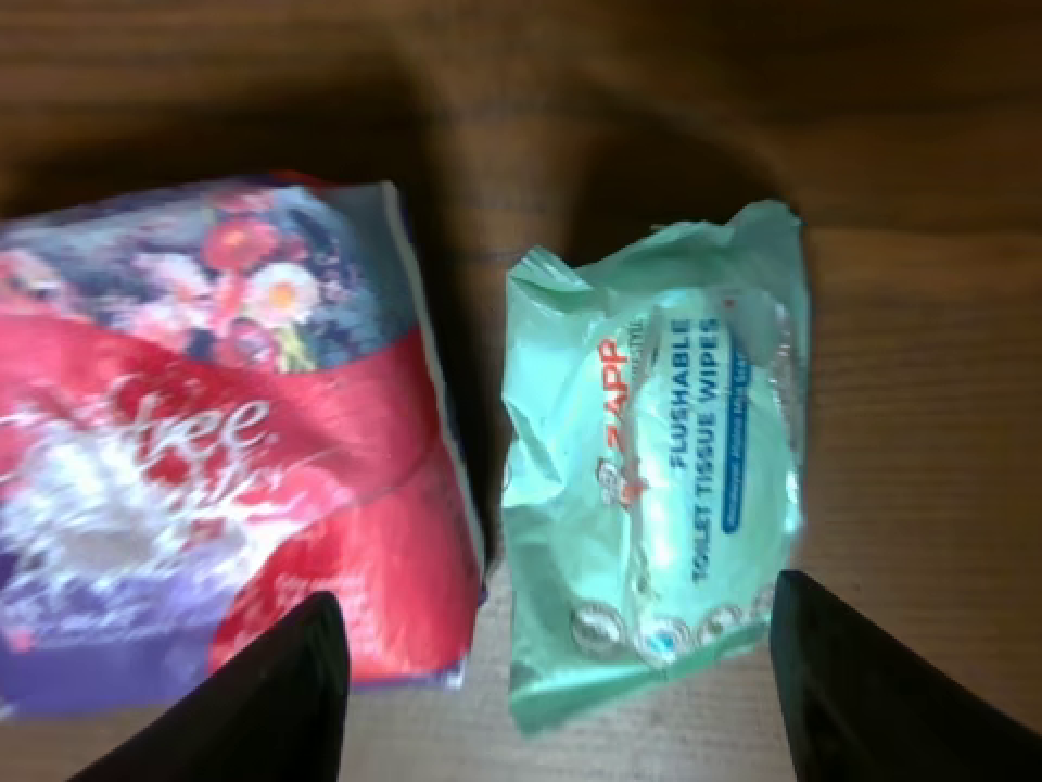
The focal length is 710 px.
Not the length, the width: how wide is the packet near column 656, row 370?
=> 6.9 centimetres
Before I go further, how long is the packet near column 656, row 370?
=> 10.7 centimetres
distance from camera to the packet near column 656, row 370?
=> 14.5 centimetres
